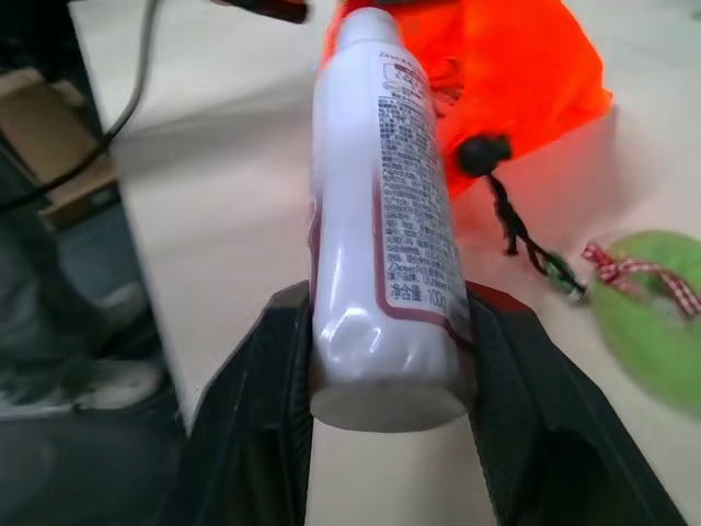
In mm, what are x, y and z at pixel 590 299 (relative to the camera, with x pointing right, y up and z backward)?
(96, -14, -168)

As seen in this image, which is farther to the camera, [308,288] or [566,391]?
[308,288]

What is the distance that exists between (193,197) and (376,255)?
7.50 inches

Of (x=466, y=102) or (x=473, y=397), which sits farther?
(x=466, y=102)

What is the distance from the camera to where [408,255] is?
76mm

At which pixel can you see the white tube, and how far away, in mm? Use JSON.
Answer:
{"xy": [378, 230], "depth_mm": 79}

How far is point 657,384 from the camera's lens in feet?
0.475

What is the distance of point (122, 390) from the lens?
883mm

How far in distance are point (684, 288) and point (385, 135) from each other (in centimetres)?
14.5

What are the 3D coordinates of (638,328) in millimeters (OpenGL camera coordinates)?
(108, -24, -159)

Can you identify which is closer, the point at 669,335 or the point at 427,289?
the point at 427,289

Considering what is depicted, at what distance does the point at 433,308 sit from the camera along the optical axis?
0.073m

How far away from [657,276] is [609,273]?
18 millimetres

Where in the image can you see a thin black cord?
(515, 235)

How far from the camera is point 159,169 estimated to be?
26.1cm

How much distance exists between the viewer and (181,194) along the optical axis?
0.243m

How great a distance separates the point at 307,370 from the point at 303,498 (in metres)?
0.020

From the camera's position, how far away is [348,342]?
6.9 cm

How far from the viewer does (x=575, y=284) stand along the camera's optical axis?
6.69 inches
